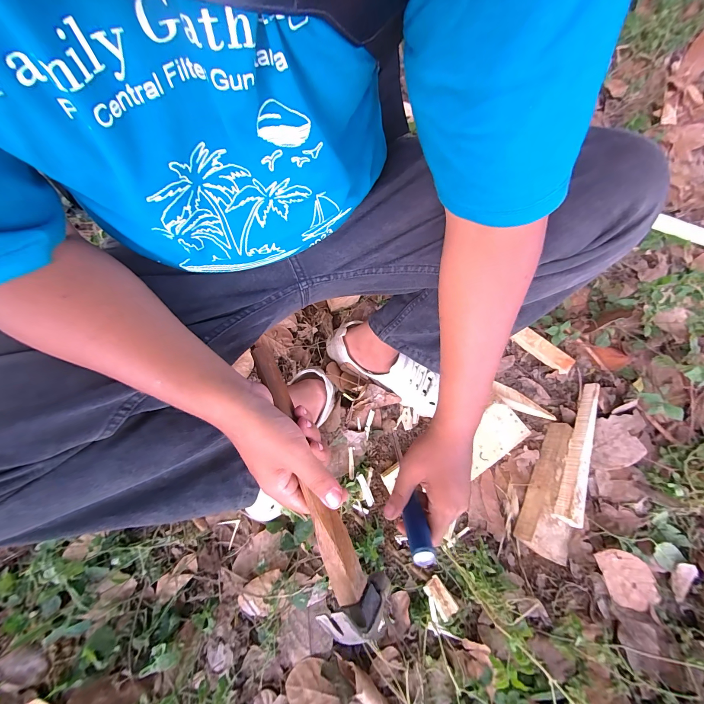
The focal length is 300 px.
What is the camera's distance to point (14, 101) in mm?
151

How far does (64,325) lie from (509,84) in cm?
34.9

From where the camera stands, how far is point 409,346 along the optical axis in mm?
496

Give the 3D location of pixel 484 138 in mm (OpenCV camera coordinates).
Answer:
(86, -139, 195)

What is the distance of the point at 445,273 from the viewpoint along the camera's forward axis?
308 millimetres

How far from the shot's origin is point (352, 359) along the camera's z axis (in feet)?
1.866

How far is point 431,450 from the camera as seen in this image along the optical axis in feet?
1.110

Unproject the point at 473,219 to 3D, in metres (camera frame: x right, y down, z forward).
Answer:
(0.106, -0.115, 0.261)

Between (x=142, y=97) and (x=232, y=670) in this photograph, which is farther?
(x=232, y=670)

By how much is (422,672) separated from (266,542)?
0.308 m

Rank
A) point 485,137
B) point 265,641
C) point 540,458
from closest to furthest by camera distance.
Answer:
point 485,137 → point 265,641 → point 540,458

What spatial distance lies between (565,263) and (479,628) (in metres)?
0.561

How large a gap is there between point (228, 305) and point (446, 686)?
0.636 metres

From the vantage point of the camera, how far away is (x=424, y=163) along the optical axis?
1.053 ft

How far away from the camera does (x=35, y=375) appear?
0.818 ft

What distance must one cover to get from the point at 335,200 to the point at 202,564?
589 mm

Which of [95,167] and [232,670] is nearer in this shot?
[95,167]

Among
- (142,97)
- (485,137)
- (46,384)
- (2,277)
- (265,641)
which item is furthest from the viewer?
(265,641)

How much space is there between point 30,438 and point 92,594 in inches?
16.76

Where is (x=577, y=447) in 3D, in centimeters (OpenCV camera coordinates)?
(42.1, 17.9, 56.1)

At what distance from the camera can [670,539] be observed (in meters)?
0.531

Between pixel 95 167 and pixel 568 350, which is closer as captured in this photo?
pixel 95 167

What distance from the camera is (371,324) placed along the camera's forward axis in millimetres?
517
